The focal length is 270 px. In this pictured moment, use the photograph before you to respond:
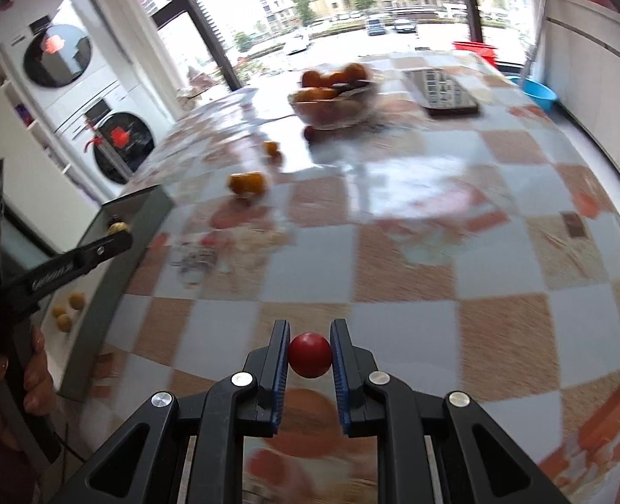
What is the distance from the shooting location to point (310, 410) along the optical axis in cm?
13.0

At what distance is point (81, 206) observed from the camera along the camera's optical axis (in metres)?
0.80

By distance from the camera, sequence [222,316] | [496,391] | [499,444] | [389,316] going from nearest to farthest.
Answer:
[499,444], [496,391], [389,316], [222,316]

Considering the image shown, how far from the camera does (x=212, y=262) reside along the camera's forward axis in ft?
0.74

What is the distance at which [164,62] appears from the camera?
1.26 m

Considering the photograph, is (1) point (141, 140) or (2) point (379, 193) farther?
(1) point (141, 140)

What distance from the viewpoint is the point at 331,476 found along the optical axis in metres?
0.10

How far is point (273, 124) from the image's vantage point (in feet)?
1.19

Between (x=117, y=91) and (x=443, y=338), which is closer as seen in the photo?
(x=443, y=338)

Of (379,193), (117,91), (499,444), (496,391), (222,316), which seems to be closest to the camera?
(499,444)

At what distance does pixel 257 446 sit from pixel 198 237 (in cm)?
20.4

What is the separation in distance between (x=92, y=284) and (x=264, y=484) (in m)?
0.35

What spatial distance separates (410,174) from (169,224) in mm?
276

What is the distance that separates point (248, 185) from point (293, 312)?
0.14 meters

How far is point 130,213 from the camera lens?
0.36 m

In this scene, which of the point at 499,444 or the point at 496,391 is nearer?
the point at 499,444

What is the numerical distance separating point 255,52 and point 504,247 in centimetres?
341.3

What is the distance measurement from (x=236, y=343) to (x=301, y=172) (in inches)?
6.82

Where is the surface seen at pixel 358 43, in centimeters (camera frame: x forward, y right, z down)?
(234.3, 55.8, -242.1)

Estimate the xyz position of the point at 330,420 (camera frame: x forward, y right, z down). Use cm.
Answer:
(12.3, 1.1, 9.1)

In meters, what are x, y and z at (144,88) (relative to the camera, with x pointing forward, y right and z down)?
(1.421, -1.226, -1.232)

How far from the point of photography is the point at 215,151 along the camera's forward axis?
377 millimetres

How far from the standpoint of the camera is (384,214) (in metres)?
0.20
